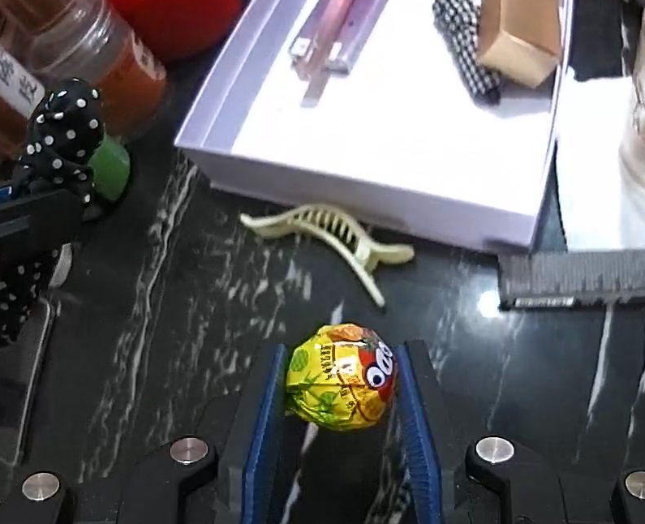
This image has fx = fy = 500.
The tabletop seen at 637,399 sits 22.4 cm from the camera.
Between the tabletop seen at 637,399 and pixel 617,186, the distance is 12.6 cm.
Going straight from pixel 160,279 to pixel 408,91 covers 21.6 cm.
